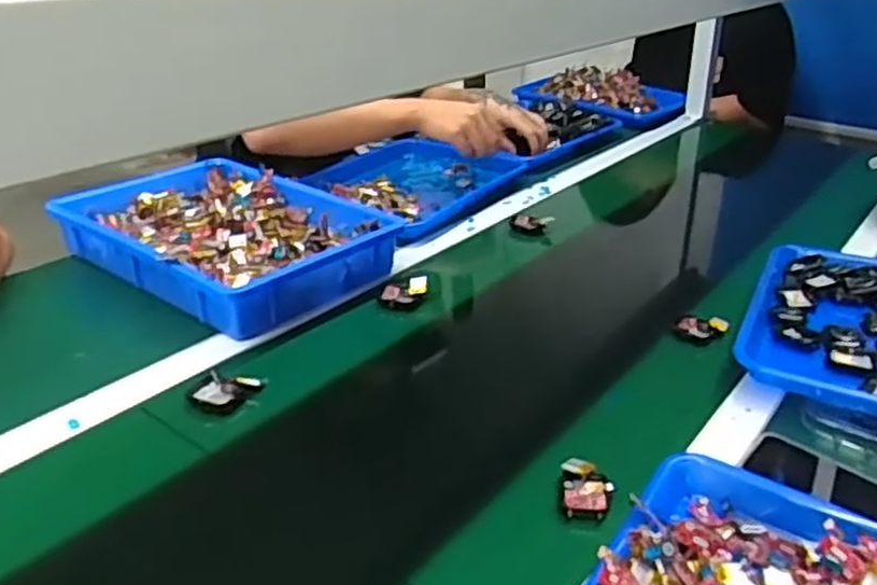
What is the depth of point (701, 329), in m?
0.850
